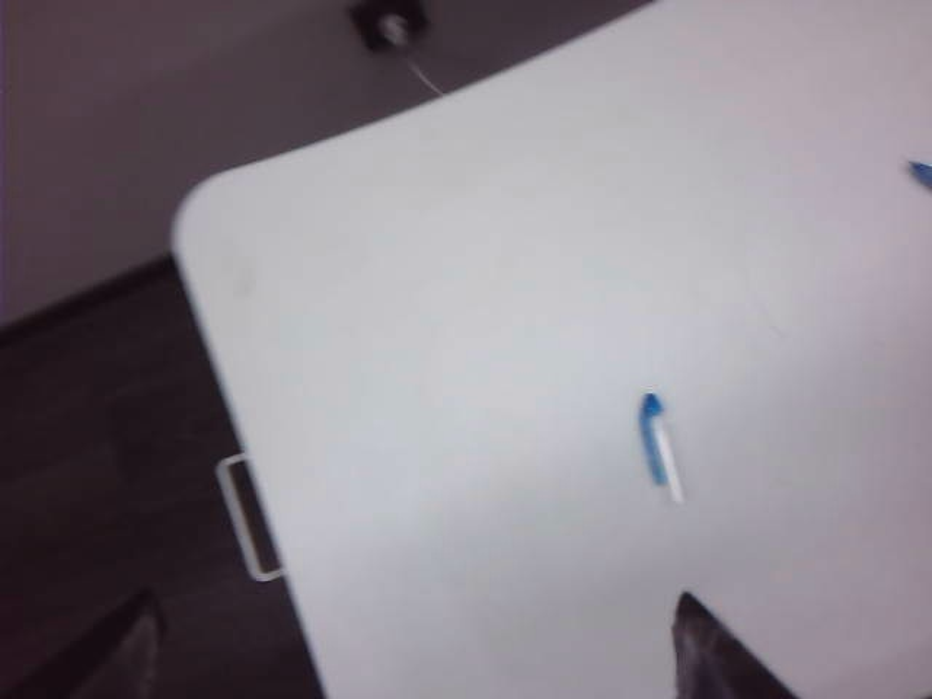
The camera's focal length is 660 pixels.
Left or right: where is the cap at (658,446) relative to the jaws?
A. left
B. right
Answer:
B
How far does the arm still need to advance before the fingertips are even with the cap at (658,446)?
A. 24.9 centimeters
B. 12.5 centimeters
Answer:
A
